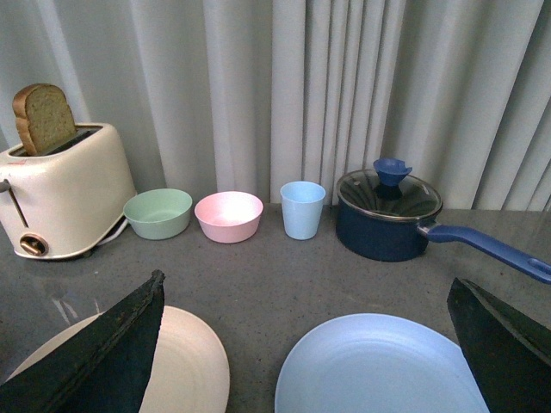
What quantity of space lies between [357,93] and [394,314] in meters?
0.347

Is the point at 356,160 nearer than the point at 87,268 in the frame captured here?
No

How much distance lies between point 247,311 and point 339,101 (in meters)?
0.365

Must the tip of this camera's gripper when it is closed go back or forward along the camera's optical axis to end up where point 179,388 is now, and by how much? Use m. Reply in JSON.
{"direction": "forward", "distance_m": 0.244}

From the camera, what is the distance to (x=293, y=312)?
0.448m

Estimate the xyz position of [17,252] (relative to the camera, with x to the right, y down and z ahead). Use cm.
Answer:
(-39.2, 6.4, 51.5)

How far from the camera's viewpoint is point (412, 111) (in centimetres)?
59.2

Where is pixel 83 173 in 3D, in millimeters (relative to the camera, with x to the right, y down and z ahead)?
(-286, -56, 506)

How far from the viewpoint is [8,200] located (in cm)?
46.1

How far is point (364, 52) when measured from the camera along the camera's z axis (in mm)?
522

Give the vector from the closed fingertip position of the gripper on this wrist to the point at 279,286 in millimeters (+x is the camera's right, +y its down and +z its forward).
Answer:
(-3, 86, 388)

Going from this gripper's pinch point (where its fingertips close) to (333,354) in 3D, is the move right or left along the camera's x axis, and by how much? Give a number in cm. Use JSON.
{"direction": "right", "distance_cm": 5.7}

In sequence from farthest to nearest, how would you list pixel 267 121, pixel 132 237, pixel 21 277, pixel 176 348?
pixel 267 121, pixel 132 237, pixel 21 277, pixel 176 348

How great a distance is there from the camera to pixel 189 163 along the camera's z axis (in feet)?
2.214

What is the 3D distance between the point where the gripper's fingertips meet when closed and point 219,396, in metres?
0.280

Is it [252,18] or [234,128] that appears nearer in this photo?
[252,18]

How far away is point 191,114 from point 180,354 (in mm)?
426

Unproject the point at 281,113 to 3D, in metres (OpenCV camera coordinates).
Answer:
(0.010, -0.163, 0.573)

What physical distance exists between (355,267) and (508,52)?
39.8 cm

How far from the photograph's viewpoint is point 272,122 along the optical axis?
23.57 inches

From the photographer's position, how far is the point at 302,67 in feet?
1.738

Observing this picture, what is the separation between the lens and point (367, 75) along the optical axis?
1.764 feet

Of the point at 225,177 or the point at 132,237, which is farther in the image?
the point at 225,177

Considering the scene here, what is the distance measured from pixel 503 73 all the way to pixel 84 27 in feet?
2.185

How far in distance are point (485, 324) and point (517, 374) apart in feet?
0.040

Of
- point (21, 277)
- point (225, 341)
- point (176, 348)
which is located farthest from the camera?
point (21, 277)

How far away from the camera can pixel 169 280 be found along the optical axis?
49.7cm
